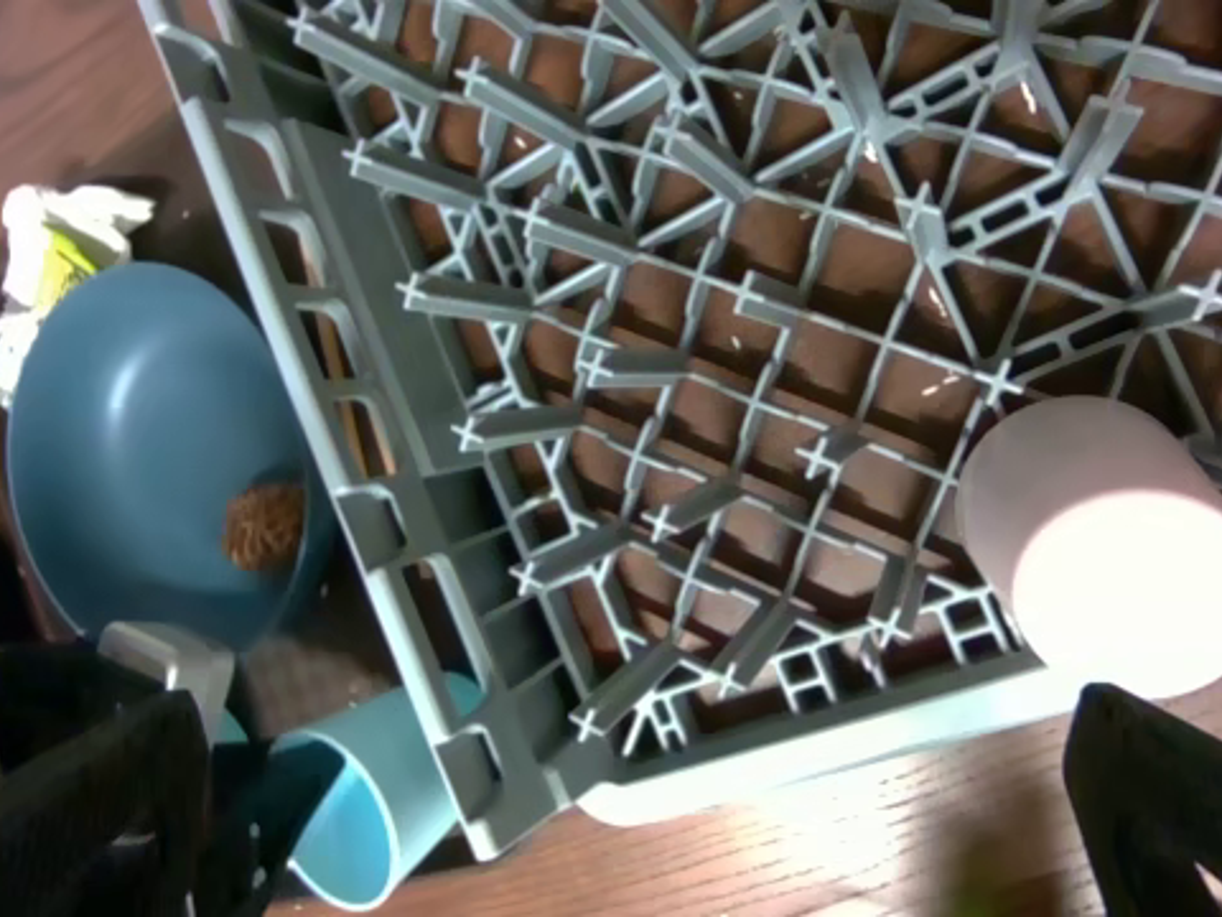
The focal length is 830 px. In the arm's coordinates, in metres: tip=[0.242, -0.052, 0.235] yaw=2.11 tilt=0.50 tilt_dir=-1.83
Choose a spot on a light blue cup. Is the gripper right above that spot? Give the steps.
Light blue cup: pixel (344, 867)
Spot straight below the gripper: (871, 496)
Offset right in the image ~ -0.197 m
Offset up in the image ~ -0.155 m
Image right, in the arm's axes = (cos(yaw), sin(yaw)) = (cos(2.11), sin(2.11)) = (-0.513, 0.858)
Image up, in the arm's axes = (-sin(yaw), cos(yaw)) = (-0.858, -0.513)
Move = offset right * image right + offset up * image up = -0.197 * (-0.513, 0.858) + (-0.155) * (-0.858, -0.513) = (0.234, -0.090) m
New position = tip + move = (0.242, -0.052) + (0.234, -0.090) = (0.476, -0.142) m
Length of the move = sqrt(0.234**2 + (-0.090)**2) = 0.251 m
Lined up (within 0.02 m)? 0.251 >= 0.02, so no
